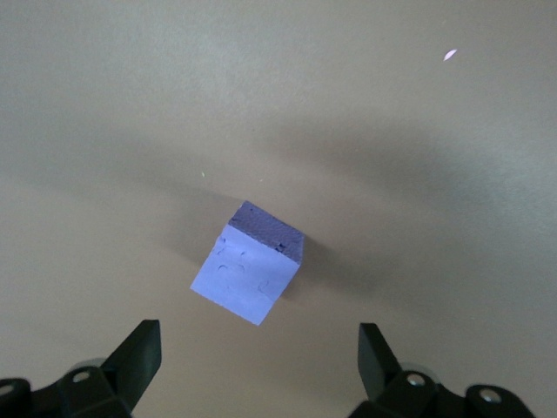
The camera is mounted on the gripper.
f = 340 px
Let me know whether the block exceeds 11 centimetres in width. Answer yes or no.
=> No.
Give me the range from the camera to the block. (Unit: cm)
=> 23.7
